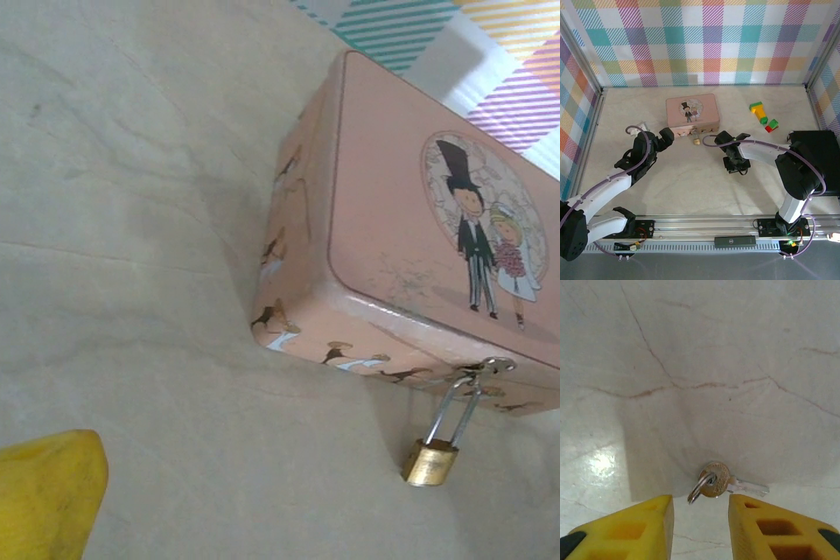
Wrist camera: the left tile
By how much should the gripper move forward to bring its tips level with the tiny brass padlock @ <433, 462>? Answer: 12.7 cm
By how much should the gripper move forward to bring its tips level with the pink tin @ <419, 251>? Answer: 15.4 cm
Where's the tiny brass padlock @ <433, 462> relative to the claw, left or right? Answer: Right
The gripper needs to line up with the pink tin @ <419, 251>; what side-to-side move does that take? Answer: 4.6 cm right
